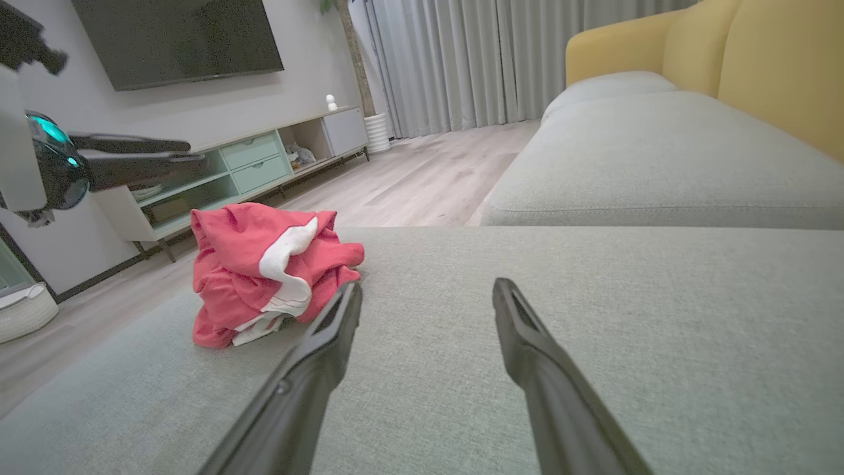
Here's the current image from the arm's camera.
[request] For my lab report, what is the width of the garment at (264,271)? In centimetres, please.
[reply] It measures about 11.4 cm.
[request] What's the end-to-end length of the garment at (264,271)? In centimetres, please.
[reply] I'd say 16.1 cm.
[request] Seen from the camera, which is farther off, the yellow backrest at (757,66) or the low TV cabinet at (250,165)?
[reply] Looks like the low TV cabinet.
